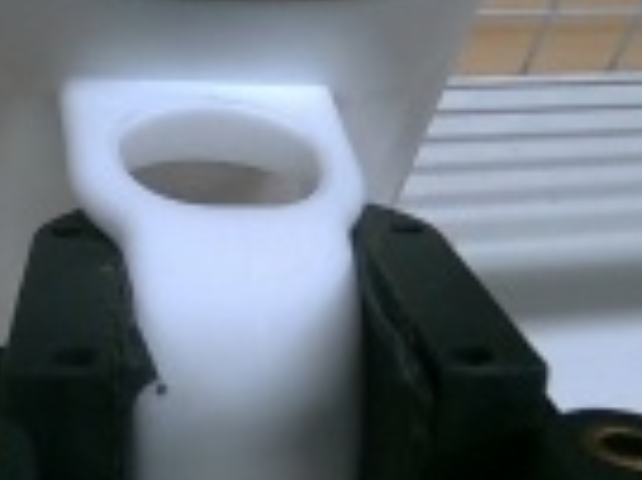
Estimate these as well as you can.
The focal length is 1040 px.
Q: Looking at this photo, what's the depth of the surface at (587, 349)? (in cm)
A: 22.3 centimetres.
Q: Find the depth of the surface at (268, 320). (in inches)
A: 3.6 inches.
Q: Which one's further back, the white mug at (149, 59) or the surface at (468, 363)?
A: The white mug at (149, 59).
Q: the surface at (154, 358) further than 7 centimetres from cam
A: Yes.
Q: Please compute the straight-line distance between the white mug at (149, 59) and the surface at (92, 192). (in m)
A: 0.017 metres.
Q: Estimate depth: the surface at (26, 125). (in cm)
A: 11.3 centimetres.
